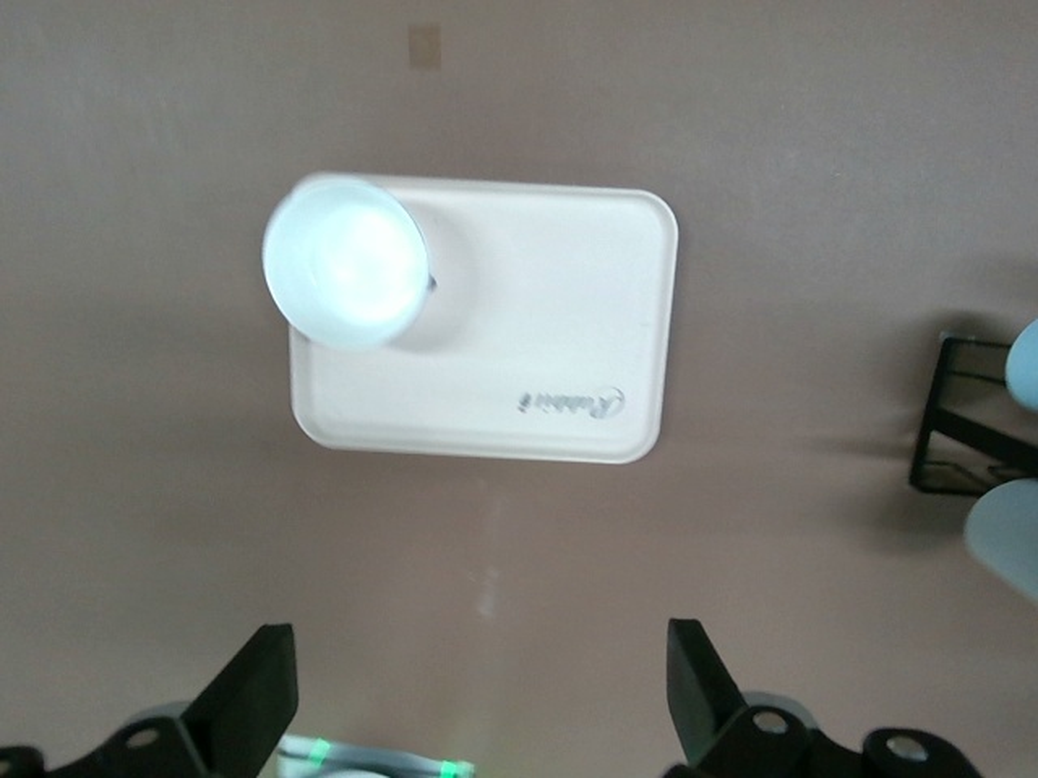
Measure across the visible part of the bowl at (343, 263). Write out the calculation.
Physical size ~ 12.4 cm
Edges: (347, 177), (347, 347)
Size in pixels = 347 - 177 = 170 px
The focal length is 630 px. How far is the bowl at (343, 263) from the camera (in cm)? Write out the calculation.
Depth = focal length * physical size / size in pixels = 630 * 12.4 / 170 = 46.0 cm
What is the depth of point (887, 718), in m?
0.590
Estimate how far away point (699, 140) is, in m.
0.475
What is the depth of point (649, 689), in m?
0.593
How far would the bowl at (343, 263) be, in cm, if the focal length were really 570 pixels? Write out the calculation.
Depth = focal length * physical size / size in pixels = 570 * 12.4 / 170 = 41.6 cm
